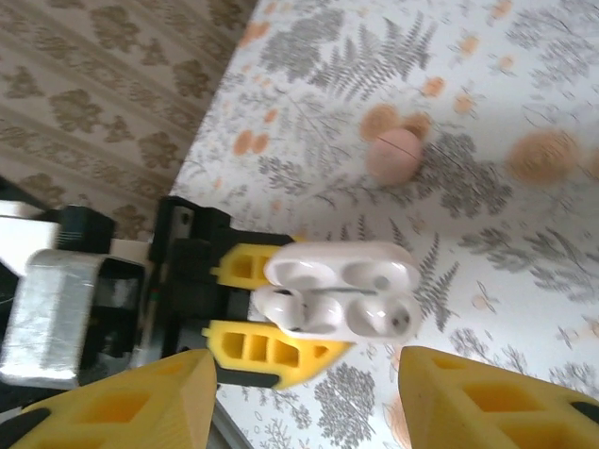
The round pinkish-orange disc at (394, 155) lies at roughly 29.9 centimetres from the camera.
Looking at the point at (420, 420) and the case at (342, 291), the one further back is the case at (342, 291).
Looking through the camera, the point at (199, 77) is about 66.9 centimetres away.
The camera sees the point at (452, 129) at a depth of 29.5 centimetres.
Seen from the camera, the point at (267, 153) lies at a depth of 45.8 centimetres.
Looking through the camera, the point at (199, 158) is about 57.6 centimetres away.
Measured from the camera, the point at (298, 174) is 40.5 centimetres away.
